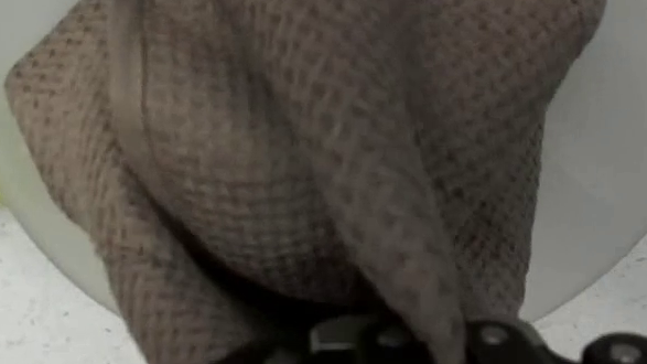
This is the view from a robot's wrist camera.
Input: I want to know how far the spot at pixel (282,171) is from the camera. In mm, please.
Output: 148 millimetres
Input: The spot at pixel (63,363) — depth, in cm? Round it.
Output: 39 centimetres
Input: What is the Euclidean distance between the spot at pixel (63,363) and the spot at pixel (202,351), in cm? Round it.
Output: 28 centimetres
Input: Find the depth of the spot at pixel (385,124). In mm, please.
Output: 134 millimetres
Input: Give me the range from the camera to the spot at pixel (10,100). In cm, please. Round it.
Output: 20 centimetres
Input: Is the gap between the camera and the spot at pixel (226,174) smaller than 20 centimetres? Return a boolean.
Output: True
